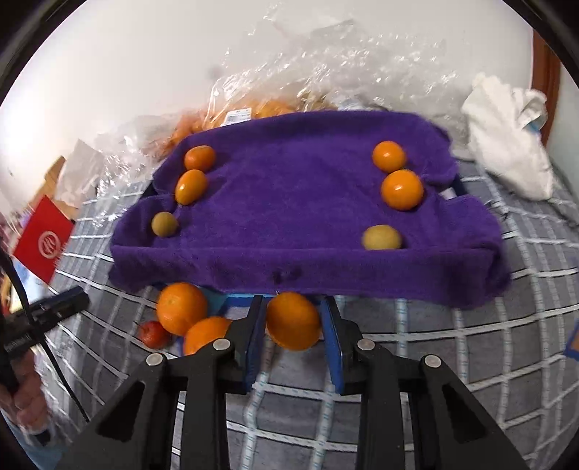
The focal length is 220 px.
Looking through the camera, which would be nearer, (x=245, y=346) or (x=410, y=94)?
(x=245, y=346)

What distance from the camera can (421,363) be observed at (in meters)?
0.061

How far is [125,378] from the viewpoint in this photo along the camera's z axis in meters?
0.121

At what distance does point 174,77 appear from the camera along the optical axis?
347 mm

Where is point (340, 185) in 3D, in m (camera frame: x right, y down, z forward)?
(0.046, -0.046, 0.200)

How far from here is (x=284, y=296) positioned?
0.121 m

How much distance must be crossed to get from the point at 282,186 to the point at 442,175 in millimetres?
151

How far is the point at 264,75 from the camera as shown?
0.312 meters

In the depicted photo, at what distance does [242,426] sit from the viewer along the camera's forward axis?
97 mm

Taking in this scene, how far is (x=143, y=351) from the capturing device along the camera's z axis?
0.450 feet

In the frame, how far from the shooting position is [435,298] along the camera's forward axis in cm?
12.1

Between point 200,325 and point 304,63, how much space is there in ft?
1.274

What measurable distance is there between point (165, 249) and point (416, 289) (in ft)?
0.589

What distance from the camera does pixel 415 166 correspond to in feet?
0.641

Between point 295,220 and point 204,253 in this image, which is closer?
point 204,253

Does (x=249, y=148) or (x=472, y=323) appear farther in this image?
(x=249, y=148)

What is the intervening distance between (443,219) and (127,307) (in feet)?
0.967

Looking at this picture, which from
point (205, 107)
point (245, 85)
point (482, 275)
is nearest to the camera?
point (482, 275)

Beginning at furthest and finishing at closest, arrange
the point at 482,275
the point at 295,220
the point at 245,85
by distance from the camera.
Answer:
the point at 245,85 > the point at 295,220 > the point at 482,275

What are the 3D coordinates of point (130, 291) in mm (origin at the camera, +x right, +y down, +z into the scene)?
(-161, 55, 180)

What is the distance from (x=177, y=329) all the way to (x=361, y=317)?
0.124 meters

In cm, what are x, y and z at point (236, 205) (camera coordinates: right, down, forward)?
(-5.2, -2.9, 21.5)

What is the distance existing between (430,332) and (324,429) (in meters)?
0.088
